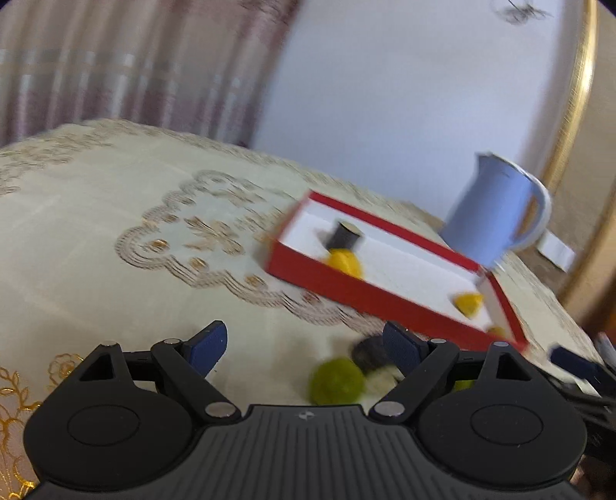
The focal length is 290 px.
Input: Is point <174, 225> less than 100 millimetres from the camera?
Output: no
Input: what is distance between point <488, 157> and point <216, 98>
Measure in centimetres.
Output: 103.1 centimetres
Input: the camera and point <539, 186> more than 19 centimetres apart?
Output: yes
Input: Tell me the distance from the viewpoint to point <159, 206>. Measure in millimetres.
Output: 294 millimetres
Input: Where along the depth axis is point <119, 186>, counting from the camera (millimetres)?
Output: 297 millimetres
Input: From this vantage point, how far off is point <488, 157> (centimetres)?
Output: 49.5 centimetres
